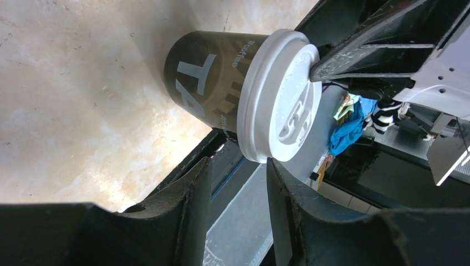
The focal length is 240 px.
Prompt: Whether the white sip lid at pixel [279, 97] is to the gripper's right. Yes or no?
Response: Yes

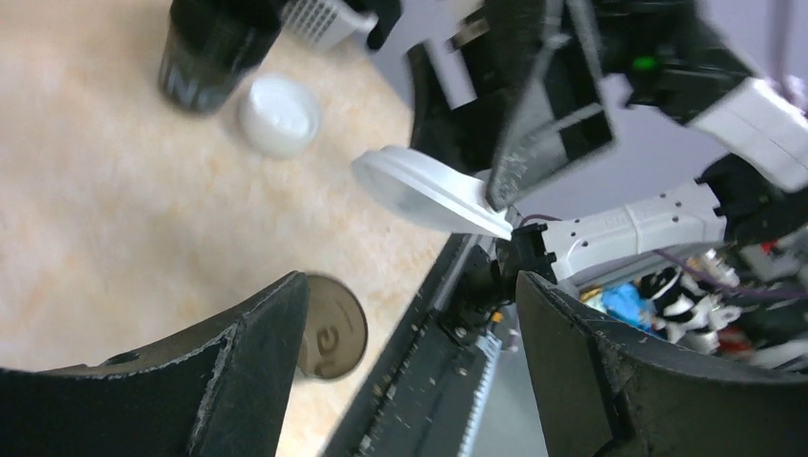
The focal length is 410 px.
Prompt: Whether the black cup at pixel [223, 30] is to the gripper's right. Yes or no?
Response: No

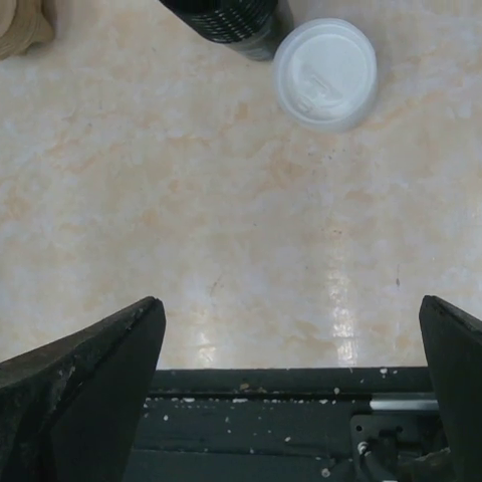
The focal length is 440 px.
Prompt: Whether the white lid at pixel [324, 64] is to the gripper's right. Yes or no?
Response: Yes

